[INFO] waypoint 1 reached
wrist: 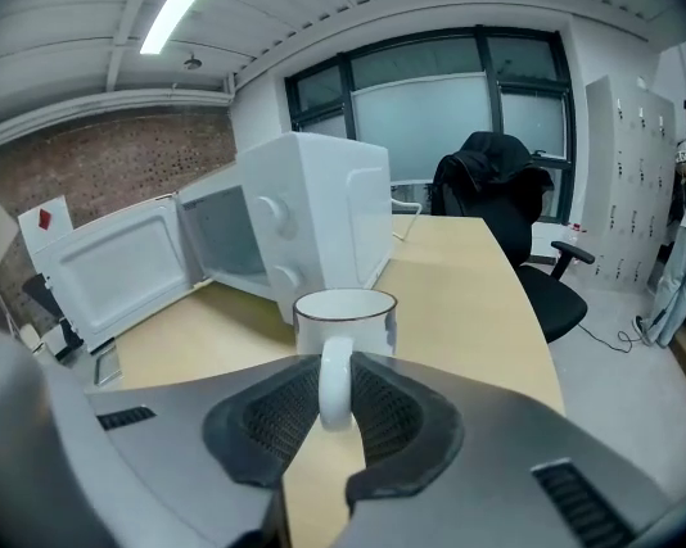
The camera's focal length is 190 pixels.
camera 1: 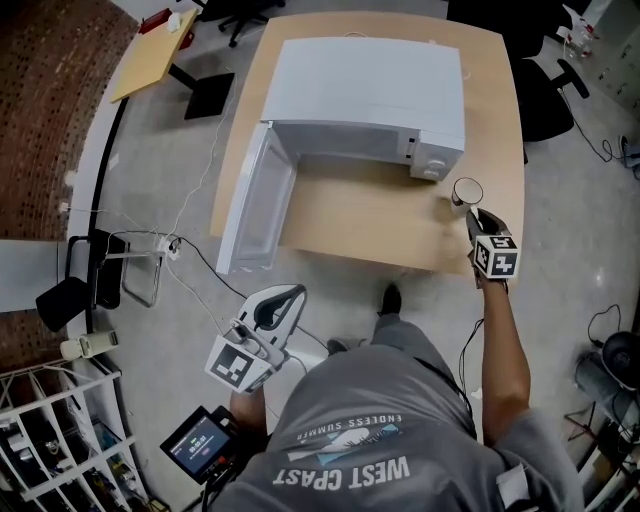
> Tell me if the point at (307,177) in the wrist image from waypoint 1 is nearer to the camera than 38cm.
yep
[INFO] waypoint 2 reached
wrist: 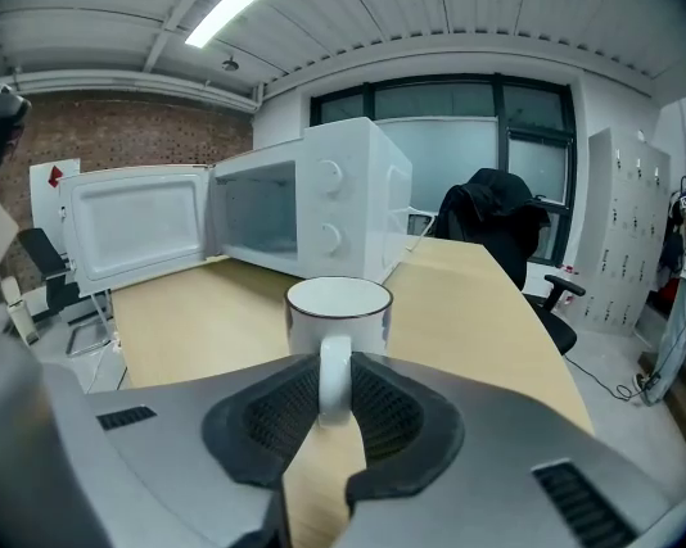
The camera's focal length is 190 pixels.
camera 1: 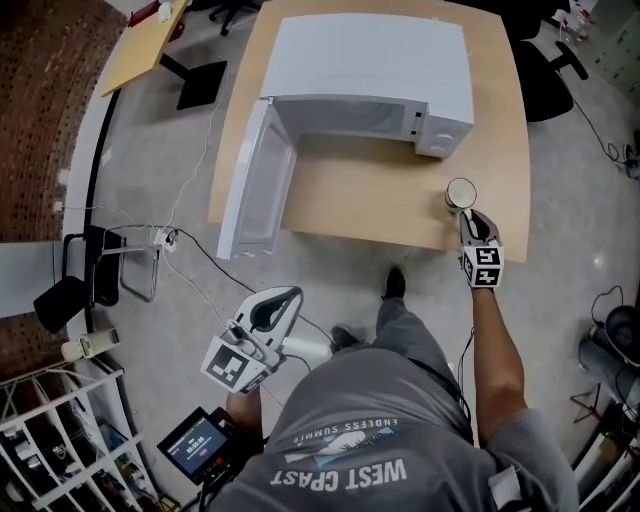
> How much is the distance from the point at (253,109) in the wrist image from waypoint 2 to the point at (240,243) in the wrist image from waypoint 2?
351.3cm
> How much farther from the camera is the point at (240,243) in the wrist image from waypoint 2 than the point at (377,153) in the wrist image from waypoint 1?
18.8cm
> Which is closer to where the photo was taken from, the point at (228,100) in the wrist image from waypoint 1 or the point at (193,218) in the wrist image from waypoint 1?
the point at (193,218) in the wrist image from waypoint 1
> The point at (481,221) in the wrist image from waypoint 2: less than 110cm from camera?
yep
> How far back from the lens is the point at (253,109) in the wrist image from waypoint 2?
244.4cm
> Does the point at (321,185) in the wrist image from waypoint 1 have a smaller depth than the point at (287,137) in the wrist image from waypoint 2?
yep
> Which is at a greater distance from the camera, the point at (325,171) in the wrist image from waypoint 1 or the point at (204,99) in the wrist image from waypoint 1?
the point at (204,99) in the wrist image from waypoint 1
